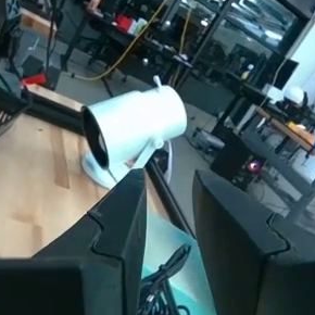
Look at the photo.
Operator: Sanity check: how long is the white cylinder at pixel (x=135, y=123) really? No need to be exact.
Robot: From one end to the other, the white cylinder at pixel (x=135, y=123) is roughly 0.19 m.
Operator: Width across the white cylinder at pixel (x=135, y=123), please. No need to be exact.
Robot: The white cylinder at pixel (x=135, y=123) has a width of 0.11 m.
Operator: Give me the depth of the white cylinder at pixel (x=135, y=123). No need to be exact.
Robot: The camera is separated from the white cylinder at pixel (x=135, y=123) by 0.55 m.
